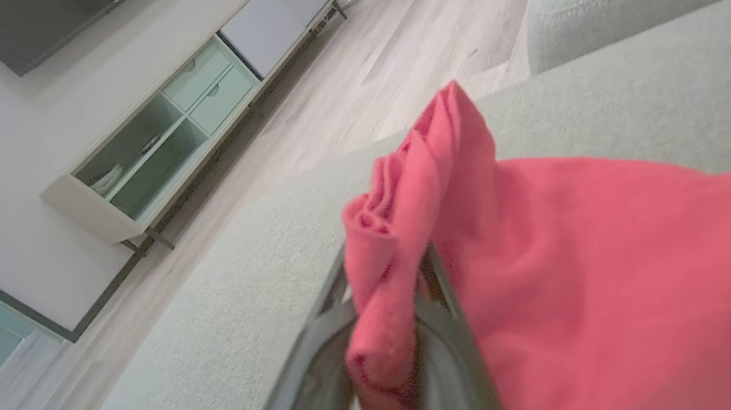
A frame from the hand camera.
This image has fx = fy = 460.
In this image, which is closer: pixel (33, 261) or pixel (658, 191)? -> It's pixel (658, 191).
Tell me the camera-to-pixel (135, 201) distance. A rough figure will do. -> Estimated at 6 ft.
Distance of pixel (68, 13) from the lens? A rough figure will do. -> Depth: 7 ft.
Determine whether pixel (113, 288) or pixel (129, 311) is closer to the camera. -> Looks like pixel (129, 311).
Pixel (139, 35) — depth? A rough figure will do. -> The depth is 8 ft.
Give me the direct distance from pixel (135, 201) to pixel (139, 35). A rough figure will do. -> My estimate is 3 ft.
